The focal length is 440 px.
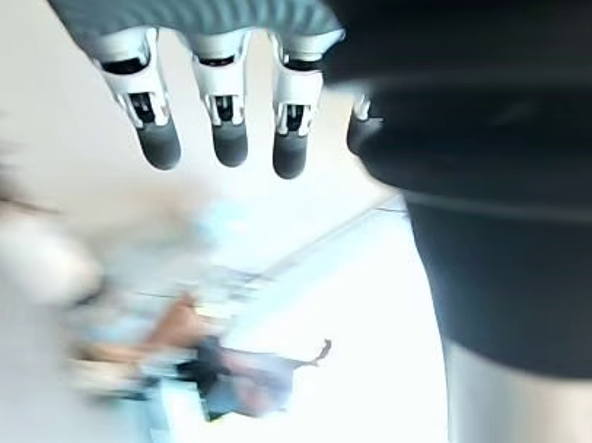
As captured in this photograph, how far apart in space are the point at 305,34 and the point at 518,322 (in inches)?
2.83

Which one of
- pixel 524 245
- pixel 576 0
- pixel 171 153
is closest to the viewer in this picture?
pixel 576 0

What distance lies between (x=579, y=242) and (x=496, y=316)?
0.093ft

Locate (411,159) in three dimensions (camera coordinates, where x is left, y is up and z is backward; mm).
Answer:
(-19, 10, -74)

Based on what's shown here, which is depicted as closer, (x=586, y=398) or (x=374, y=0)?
(x=374, y=0)

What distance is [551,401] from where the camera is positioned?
10.0cm

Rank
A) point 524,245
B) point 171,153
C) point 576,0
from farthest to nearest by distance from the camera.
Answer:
point 171,153 → point 524,245 → point 576,0

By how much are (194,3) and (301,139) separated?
0.093 metres

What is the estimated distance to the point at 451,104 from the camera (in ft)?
0.218

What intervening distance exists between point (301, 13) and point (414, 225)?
5.0 cm

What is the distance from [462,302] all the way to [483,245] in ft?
0.060

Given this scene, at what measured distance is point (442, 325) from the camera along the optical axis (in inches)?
4.24

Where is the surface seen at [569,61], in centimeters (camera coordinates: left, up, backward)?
(-3.3, 1.9, -5.6)

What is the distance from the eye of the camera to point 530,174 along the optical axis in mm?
66

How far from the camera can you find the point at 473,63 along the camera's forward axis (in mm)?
59

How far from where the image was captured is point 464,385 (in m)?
0.111

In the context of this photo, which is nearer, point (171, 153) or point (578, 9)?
point (578, 9)

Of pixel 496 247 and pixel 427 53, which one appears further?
pixel 496 247

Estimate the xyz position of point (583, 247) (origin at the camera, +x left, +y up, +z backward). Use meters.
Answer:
(-0.045, -0.004, -0.074)

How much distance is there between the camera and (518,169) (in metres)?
0.067

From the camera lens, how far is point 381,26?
6.3 cm

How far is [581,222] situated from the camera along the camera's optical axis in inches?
2.73
